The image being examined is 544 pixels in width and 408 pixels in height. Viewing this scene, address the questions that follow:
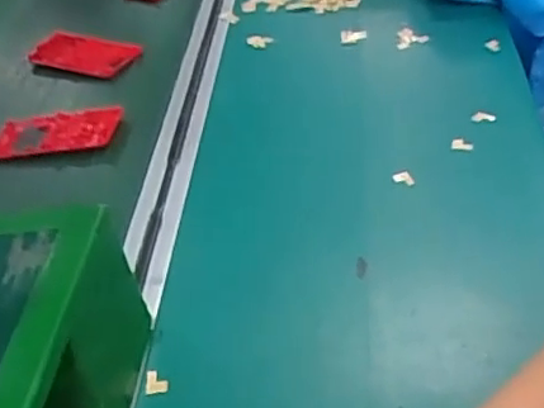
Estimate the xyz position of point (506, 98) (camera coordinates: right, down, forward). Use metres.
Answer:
(0.261, -0.117, 0.828)

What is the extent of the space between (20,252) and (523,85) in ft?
1.941

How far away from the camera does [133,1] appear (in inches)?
38.34

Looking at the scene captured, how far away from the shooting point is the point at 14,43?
1.092 meters

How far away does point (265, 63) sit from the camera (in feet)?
2.715

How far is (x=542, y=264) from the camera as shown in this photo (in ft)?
3.194

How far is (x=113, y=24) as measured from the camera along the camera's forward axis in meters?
0.965

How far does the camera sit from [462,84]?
810 mm

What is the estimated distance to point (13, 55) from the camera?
42.66 inches

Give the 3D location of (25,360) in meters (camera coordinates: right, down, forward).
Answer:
(-0.115, 0.075, 0.380)

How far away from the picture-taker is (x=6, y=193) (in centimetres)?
95.3

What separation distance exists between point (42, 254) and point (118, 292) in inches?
2.37

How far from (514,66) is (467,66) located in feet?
0.204

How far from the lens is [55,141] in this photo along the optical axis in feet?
2.391

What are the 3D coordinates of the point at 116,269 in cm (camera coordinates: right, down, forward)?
(-9.3, 4.0, 48.1)
